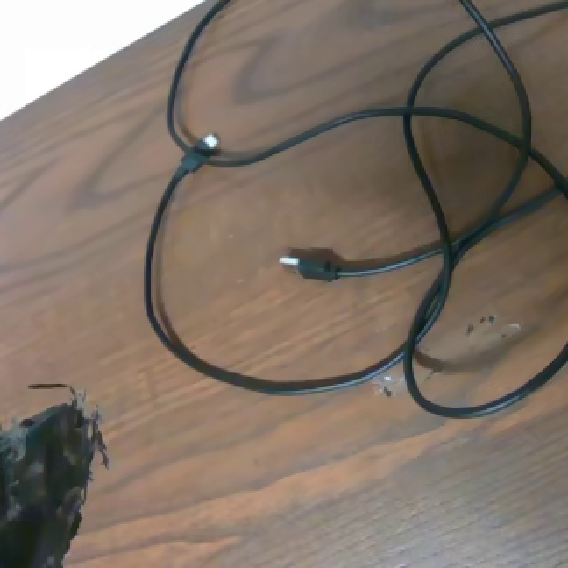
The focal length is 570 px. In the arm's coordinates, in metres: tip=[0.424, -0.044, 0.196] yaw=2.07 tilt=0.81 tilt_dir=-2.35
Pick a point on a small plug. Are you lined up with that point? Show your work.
Small plug: pixel (307, 267)
Going straight down, the gripper lands at: (477, 455)
Offset right in the picture ≈ -0.087 m
Offset up in the picture ≈ 0.100 m
Picture right, in the arm's axes = (cos(yaw), sin(yaw)) = (cos(2.07), sin(2.07)) = (-0.479, 0.878)
Picture up, in the arm's axes = (-sin(yaw), cos(yaw)) = (-0.878, -0.479)
Move = offset right × picture right + offset up × picture up = -0.087 × (-0.479, 0.878) + 0.100 × (-0.878, -0.479) = (-0.046, -0.124) m
Target = tip + move = (0.424, -0.044) + (-0.046, -0.124) = (0.378, -0.168) m
Distance to move = √((-0.046)² + (-0.124)²) = 0.132 m
Lined up (within 0.02 m)? 0.132 ≥ 0.02, so no
